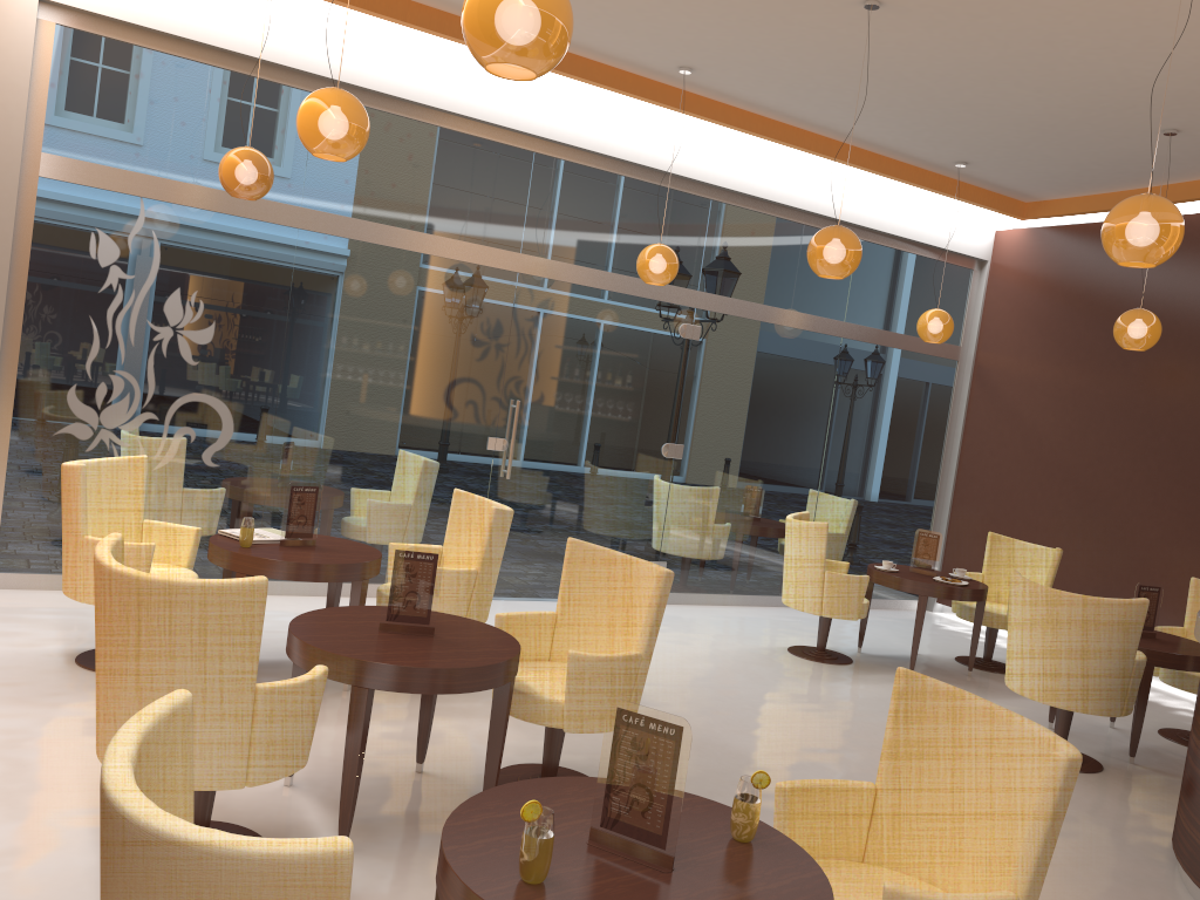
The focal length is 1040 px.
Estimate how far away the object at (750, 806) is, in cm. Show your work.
Endpoints: (759, 770), (739, 841)
Physical size ≈ 17.8 cm
Size in pixels = sqrt((759 - 739)^2 + (841 - 770)^2) = 74 px
Depth = focal length * physical size / size in pixels = 1040 * 17.8 / 74 = 250.2 cm
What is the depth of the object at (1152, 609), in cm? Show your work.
Endpoints: (1150, 585), (1143, 631)
Physical size ≈ 28.8 cm
Size in pixels = sqrt((1150 - 1143)^2 + (631 - 585)^2) = 47 px
Depth = focal length * physical size / size in pixels = 1040 * 28.8 / 47 = 637.3 cm
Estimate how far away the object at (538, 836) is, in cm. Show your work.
Endpoints: (536, 799), (534, 884)
Physical size ≈ 17.3 cm
Size in pixels = sqrt((536 - 534)^2 + (884 - 799)^2) = 85 px
Depth = focal length * physical size / size in pixels = 1040 * 17.3 / 85 = 211.7 cm
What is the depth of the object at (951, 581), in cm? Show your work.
Endpoints: (933, 577), (968, 584)
Physical size ≈ 26.0 cm
Size in pixels = sqrt((968 - 933)^2 + (584 - 577)^2) = 36 px
Depth = focal length * physical size / size in pixels = 1040 * 26.0 / 36 = 751.1 cm
